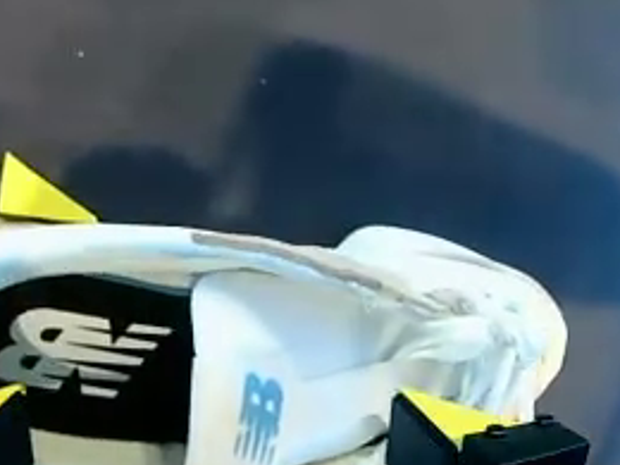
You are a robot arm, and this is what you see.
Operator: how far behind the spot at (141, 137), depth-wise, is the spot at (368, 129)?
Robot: about 4.5cm
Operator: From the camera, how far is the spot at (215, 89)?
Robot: about 21.0cm
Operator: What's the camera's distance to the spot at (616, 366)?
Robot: about 35.4cm
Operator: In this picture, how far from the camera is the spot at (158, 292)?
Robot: about 16.4cm
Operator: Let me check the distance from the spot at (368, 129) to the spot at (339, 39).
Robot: about 4.7cm
